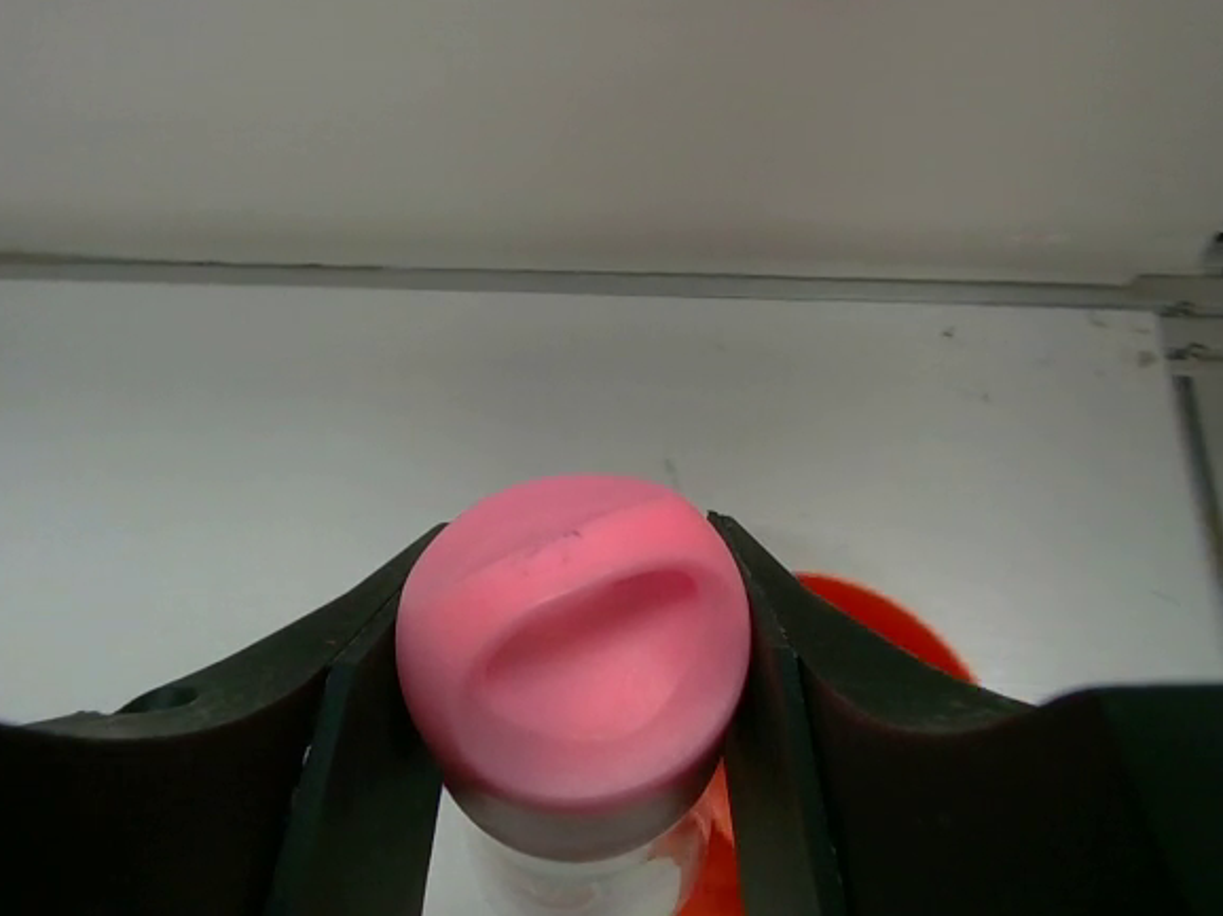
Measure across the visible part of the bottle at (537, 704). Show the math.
True size ≈ 3.8 cm
Edges: (407, 704), (735, 704)
Size in pixels = 735 - 407 = 328 px
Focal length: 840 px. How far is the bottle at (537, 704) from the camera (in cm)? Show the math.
Depth = focal length × true size / size in pixels = 840 × 3.8 / 328 = 9.7 cm
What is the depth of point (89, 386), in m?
0.550
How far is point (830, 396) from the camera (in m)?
0.466
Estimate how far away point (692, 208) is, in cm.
49.0
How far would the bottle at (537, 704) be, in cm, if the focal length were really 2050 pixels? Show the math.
Depth = focal length × true size / size in pixels = 2050 × 3.8 / 328 = 23.8 cm
